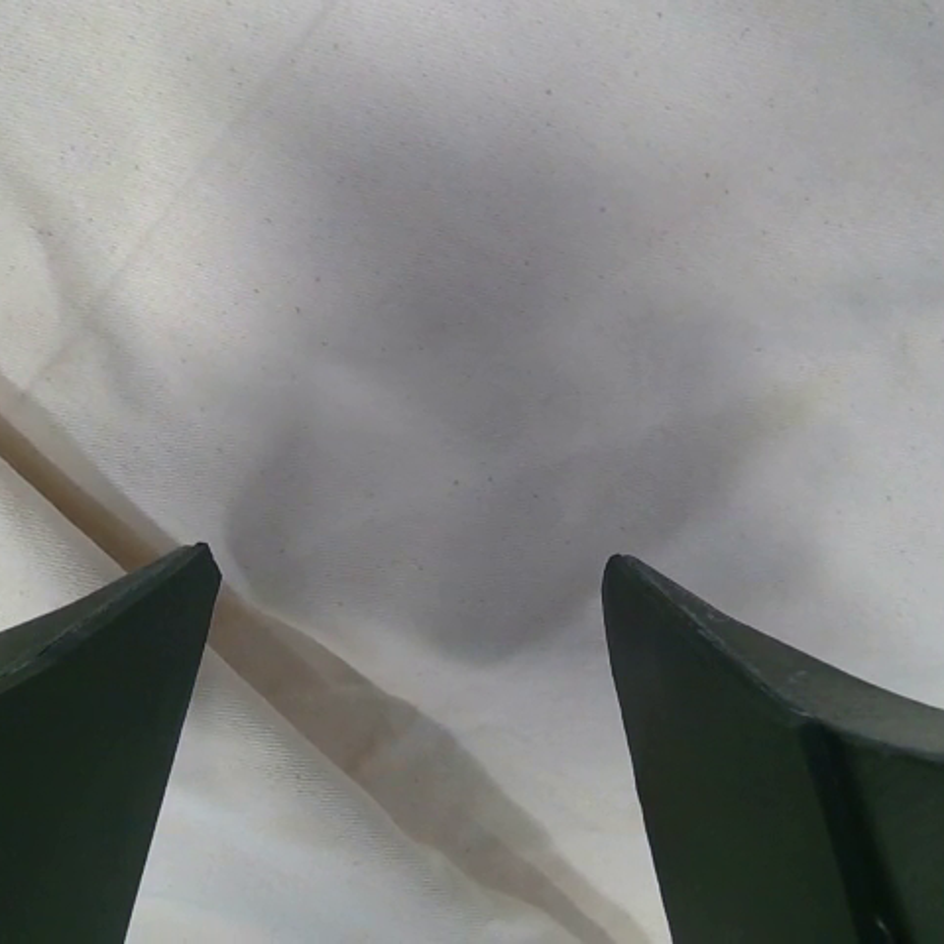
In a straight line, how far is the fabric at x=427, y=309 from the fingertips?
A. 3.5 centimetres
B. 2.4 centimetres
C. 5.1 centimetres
C. 5.1 centimetres
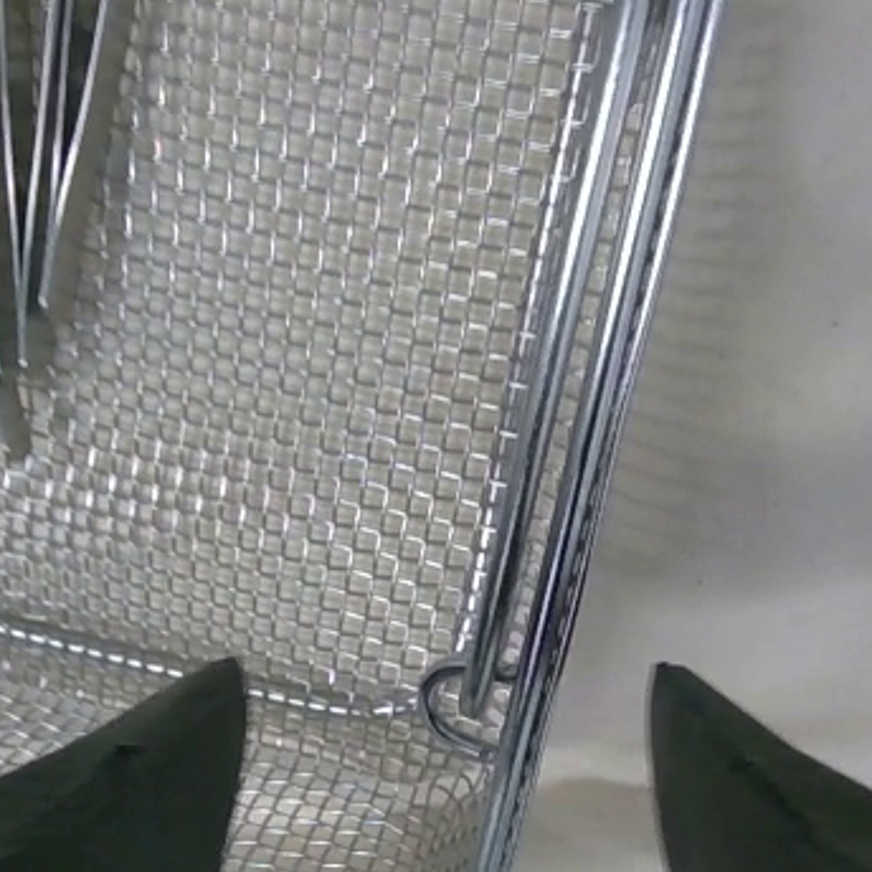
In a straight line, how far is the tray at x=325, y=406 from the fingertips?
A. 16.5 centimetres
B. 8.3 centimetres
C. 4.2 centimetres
B. 8.3 centimetres
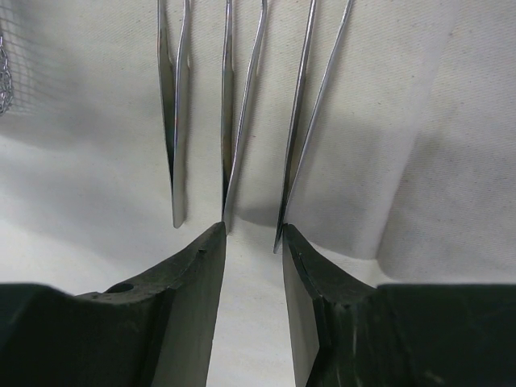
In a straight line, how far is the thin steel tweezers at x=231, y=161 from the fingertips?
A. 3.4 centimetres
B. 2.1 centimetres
A. 3.4 centimetres
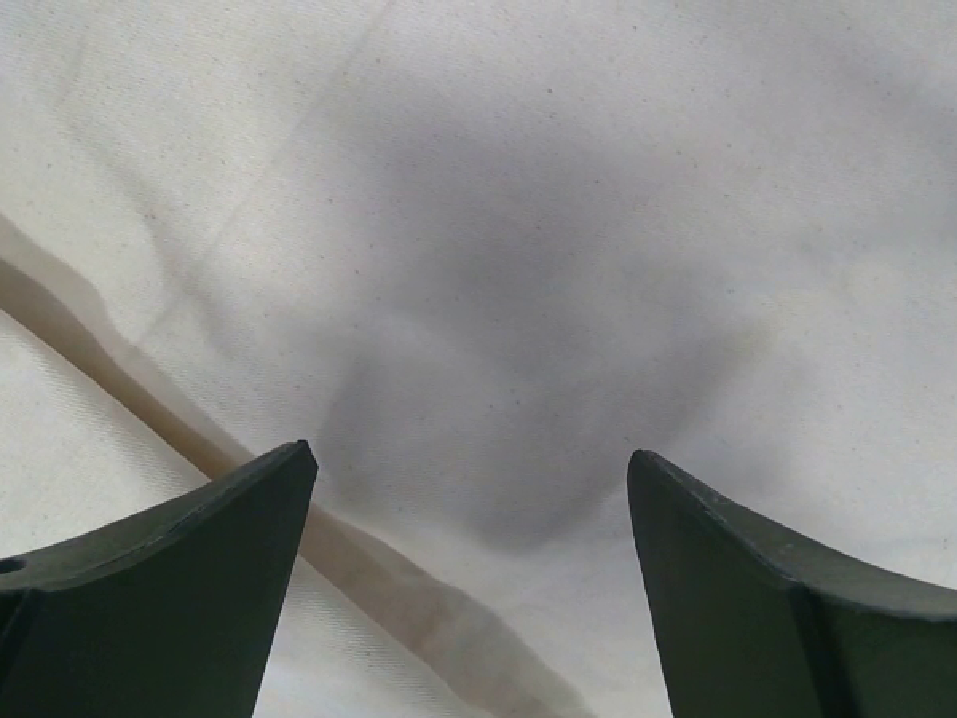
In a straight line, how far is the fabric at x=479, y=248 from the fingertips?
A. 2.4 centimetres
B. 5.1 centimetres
B. 5.1 centimetres
